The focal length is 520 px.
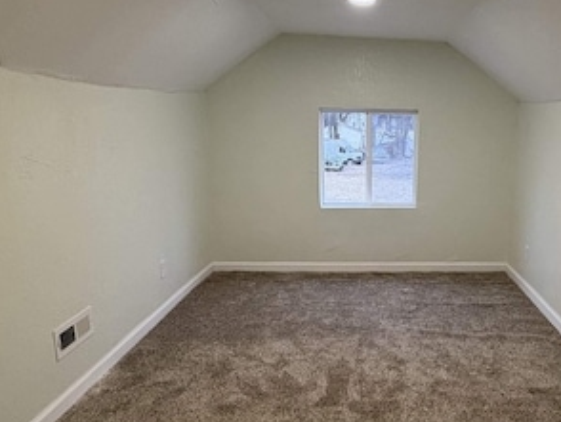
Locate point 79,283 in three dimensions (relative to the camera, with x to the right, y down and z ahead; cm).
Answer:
(-98, 37, 296)

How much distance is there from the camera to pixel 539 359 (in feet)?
9.58

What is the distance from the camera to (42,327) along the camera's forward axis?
2.67 m

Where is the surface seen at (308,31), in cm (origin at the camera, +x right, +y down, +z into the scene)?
(27, -150, 438)

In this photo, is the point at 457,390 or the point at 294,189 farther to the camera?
the point at 294,189

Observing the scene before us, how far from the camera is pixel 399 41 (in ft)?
14.8

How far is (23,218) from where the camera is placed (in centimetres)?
253

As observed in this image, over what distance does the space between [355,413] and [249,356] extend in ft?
3.08

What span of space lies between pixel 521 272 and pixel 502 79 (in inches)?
66.6

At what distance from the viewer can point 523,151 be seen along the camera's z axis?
429 cm

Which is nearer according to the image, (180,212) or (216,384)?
(216,384)

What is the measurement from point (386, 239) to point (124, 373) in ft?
8.50

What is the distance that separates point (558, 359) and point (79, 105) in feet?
9.94

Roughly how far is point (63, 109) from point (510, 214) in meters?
3.72

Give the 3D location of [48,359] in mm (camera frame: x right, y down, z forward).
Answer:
(-1021, 685, 2713)

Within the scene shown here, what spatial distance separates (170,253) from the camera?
423 cm

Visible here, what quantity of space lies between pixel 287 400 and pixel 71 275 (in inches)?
49.0

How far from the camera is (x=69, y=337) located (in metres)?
2.88

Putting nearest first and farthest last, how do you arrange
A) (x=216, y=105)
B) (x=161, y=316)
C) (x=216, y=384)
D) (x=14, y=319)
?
(x=14, y=319)
(x=216, y=384)
(x=161, y=316)
(x=216, y=105)

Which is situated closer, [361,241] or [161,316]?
[161,316]

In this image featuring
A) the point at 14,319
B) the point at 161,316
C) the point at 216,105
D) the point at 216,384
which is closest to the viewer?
the point at 14,319

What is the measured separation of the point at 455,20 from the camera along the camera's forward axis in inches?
132

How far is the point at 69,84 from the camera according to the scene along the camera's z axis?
2.84 m
